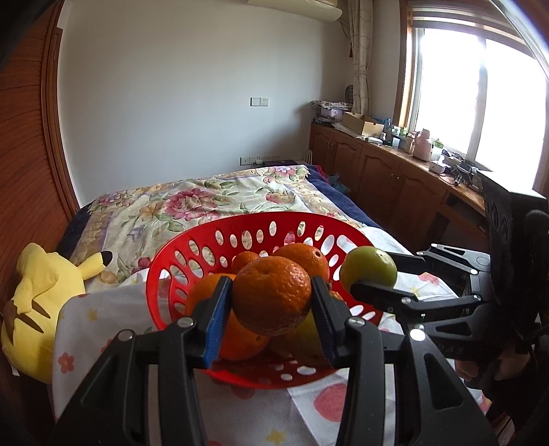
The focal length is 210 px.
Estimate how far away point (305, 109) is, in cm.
192.5
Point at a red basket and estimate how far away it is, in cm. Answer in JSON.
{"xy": [205, 249], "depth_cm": 27.2}
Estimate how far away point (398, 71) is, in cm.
121.0
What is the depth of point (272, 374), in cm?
15.3
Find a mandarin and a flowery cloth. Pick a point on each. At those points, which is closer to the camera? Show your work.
Mandarin: pixel (271, 288), depth ≈ 9.9 cm
Flowery cloth: pixel (321, 397), depth ≈ 17.3 cm
Compare the depths: 9.9 < 17.3
Closer: mandarin
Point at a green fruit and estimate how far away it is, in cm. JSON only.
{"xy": [369, 263], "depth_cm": 15.6}
